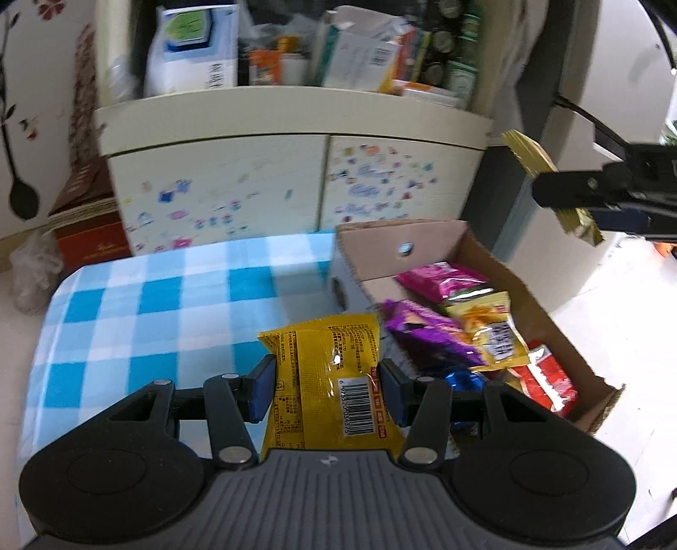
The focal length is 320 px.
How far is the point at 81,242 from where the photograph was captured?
1.533ft

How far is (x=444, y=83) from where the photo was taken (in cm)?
39.6

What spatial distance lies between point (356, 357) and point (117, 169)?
0.335 meters

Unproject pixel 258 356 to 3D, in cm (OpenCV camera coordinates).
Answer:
(-6.6, 6.1, 28.6)

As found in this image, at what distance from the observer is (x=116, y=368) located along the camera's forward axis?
251 mm

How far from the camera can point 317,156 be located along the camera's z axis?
36.2 centimetres

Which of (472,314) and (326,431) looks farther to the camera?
(472,314)

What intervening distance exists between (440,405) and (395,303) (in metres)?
0.242

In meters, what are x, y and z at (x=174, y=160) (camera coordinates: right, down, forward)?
(-0.174, -0.146, 0.303)

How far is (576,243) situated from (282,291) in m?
0.648

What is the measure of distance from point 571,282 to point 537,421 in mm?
886

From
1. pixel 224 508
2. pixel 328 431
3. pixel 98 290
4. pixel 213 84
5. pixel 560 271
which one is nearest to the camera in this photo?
pixel 224 508

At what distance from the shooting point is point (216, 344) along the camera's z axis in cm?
28.9

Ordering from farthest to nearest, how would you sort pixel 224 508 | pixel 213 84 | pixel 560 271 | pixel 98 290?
pixel 560 271 → pixel 98 290 → pixel 213 84 → pixel 224 508

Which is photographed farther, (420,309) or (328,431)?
(420,309)

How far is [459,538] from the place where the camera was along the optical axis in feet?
0.119

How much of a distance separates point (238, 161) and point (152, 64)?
0.516 ft

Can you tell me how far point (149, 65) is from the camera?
21.6 centimetres

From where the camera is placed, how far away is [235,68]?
0.279 m

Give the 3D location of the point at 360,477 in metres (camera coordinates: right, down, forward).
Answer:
(0.006, 0.037, 0.055)

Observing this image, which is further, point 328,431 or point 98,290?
point 98,290

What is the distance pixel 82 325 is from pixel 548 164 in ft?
1.427

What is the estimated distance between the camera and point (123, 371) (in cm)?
25.1
